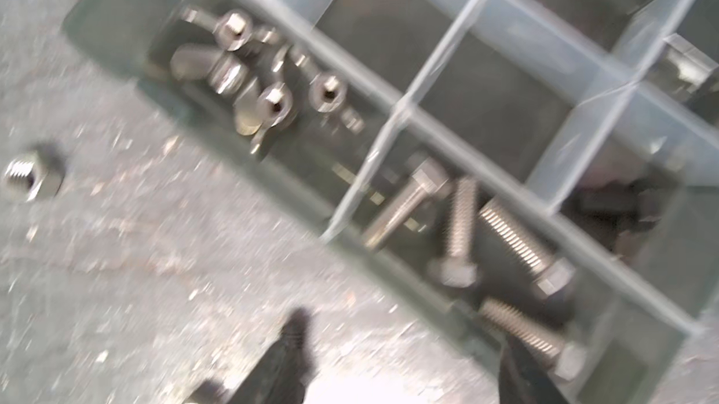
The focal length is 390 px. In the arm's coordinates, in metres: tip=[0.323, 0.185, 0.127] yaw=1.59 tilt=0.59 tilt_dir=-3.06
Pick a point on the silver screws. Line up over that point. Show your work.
Silver screws: pixel (514, 234)
Going straight down, the gripper lands at: (401, 292)
Offset right in the picture ≈ 0.056 m
Offset up in the picture ≈ 0.021 m
Picture right, in the arm's axes = (cos(yaw), sin(yaw)) = (cos(1.59), sin(1.59)) = (-0.019, 1.000)
Picture up, in the arm's axes = (-sin(yaw), cos(yaw)) = (-1.000, -0.019)
Move = offset right * picture right + offset up * picture up = 0.056 * (-0.019, 1.000) + 0.021 * (-1.000, -0.019) = (-0.022, 0.056) m
Goal = tip + move = (0.323, 0.185) + (-0.022, 0.056) = (0.301, 0.241) m
Distance to move = sqrt((-0.022)^2 + 0.056^2) = 0.060 m
Lined up to begin with (within 0.02 m)? 0.060 >= 0.02, so no
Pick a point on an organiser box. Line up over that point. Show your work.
Organiser box: pixel (110, 5)
Going straight down, the gripper lands at: (401, 292)
Offset right in the picture ≈ -0.142 m
Offset up in the picture ≈ 0.126 m
Picture right, in the arm's axes = (cos(yaw), sin(yaw)) = (cos(1.59), sin(1.59)) = (-0.019, 1.000)
Picture up, in the arm's axes = (-sin(yaw), cos(yaw)) = (-1.000, -0.019)
Move = offset right * picture right + offset up * picture up = -0.142 * (-0.019, 1.000) + 0.126 * (-1.000, -0.019) = (-0.123, -0.144) m
Goal = tip + move = (0.323, 0.185) + (-0.123, -0.144) = (0.200, 0.041) m
Distance to move = sqrt((-0.123)^2 + (-0.144)^2) = 0.189 m
Lined up to begin with (within 0.02 m)? 0.189 >= 0.02, so no
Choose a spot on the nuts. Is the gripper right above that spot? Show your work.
Nuts: pixel (275, 103)
Going straight down, the gripper lands at: (401, 292)
Offset right in the picture ≈ -0.066 m
Offset up in the picture ≈ 0.084 m
Picture right, in the arm's axes = (cos(yaw), sin(yaw)) = (cos(1.59), sin(1.59)) = (-0.019, 1.000)
Picture up, in the arm's axes = (-sin(yaw), cos(yaw)) = (-1.000, -0.019)
Move = offset right * picture right + offset up * picture up = -0.066 * (-0.019, 1.000) + 0.084 * (-1.000, -0.019) = (-0.083, -0.068) m
Goal = tip + move = (0.323, 0.185) + (-0.083, -0.068) = (0.240, 0.117) m
Distance to move = sqrt((-0.083)^2 + (-0.068)^2) = 0.107 m
Lined up (within 0.02 m)? 0.107 >= 0.02, so no
